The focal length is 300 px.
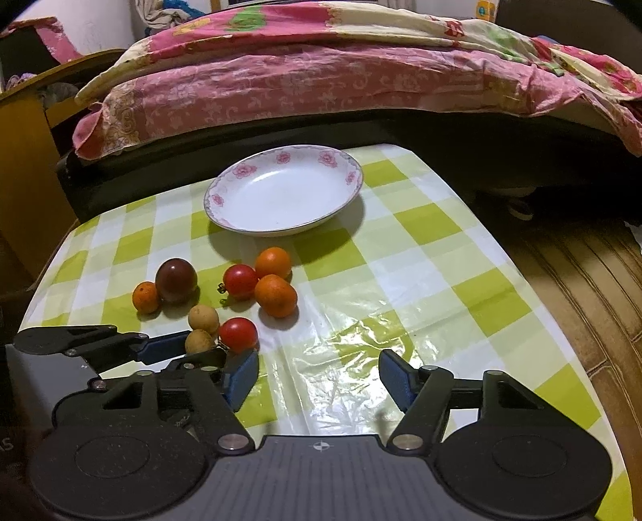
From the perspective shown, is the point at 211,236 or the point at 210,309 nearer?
the point at 210,309

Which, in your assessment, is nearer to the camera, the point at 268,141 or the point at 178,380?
the point at 178,380

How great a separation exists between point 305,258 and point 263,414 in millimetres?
148

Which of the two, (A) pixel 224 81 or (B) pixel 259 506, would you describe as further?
(A) pixel 224 81

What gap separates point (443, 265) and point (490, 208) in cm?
64.2

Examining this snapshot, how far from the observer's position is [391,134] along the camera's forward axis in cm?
39.9

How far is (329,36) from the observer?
0.318 metres

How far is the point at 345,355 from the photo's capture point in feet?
0.686

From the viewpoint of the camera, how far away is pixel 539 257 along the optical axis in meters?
0.605

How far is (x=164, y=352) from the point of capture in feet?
0.631

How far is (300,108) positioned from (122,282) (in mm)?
322

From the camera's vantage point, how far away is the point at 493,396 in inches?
2.75

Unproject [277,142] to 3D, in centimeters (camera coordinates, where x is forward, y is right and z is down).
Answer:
(38.2, -6.5, -19.6)

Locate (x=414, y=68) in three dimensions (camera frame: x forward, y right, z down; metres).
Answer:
(0.337, 0.132, -0.312)

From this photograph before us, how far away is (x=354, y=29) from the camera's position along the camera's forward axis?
0.338 m

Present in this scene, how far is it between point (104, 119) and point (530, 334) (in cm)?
58.9

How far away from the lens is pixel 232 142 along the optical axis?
368 millimetres
